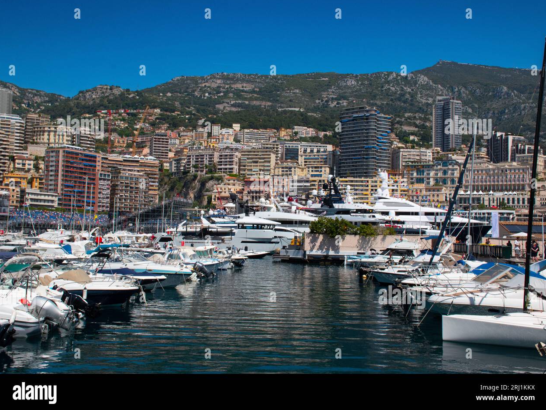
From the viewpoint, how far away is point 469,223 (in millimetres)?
31157

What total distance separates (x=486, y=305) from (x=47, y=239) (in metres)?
32.8

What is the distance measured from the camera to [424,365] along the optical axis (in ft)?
38.4

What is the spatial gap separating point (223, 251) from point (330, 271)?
949 centimetres

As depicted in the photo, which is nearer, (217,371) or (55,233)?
(217,371)

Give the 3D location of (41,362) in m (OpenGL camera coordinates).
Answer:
(-5.30, -3.61, -11.56)

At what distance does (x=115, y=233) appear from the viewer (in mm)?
53494

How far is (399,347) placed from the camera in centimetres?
1334

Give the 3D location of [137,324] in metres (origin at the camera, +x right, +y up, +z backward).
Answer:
(-4.27, -3.78, -15.92)

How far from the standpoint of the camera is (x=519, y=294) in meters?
14.9

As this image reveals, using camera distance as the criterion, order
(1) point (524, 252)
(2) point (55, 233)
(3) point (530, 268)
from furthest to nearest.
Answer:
(2) point (55, 233), (1) point (524, 252), (3) point (530, 268)

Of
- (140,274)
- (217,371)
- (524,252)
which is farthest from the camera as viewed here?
(524,252)

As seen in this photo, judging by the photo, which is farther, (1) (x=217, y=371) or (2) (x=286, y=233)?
(2) (x=286, y=233)

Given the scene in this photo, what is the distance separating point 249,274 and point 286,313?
570 inches

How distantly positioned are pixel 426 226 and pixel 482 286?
43998 millimetres

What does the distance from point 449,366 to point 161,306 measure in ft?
38.0

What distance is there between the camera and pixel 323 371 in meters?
11.1

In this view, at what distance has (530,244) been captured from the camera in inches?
525

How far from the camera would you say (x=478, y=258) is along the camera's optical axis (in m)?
38.0

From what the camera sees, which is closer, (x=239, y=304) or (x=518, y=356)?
(x=518, y=356)

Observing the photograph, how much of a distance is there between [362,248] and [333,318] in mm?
27265

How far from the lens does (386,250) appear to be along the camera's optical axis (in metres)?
36.2

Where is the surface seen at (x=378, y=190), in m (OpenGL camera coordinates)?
(15.28, 2.13, -72.85)
